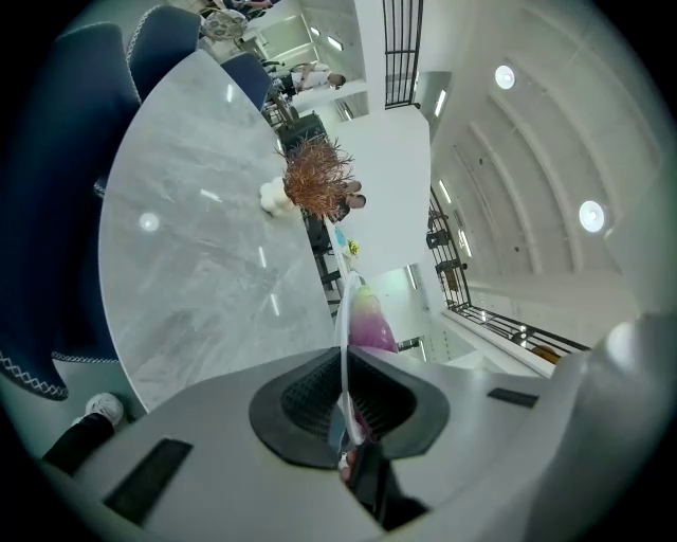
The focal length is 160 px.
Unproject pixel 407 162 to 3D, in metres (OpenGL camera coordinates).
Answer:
(1.539, 2.511, -3.156)

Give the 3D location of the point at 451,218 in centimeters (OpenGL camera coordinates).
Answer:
(497.3, 235.7, -626.5)

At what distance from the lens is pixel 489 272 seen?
524.9 cm

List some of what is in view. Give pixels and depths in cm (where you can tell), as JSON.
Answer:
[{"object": "dried-twig arrangement", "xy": [314, 181], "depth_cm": 36.9}, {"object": "eggplant", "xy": [368, 322]}, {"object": "plate", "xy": [341, 318]}, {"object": "table", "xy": [201, 266], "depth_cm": 19.9}]

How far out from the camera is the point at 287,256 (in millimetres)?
490

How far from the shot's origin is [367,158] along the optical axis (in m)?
3.258

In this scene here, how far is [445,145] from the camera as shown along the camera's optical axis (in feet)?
15.399

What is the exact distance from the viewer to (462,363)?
2.116m

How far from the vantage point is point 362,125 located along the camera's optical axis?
10.765ft

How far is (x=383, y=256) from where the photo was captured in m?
3.287

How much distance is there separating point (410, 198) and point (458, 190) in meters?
4.654

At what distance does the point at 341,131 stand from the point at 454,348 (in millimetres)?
6523

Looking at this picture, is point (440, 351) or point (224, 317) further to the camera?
point (440, 351)

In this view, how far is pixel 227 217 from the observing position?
0.279m

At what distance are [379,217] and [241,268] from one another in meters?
3.314

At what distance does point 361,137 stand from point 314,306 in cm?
441.1

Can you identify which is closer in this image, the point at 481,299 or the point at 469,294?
the point at 469,294

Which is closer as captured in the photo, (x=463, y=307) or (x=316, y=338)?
(x=316, y=338)
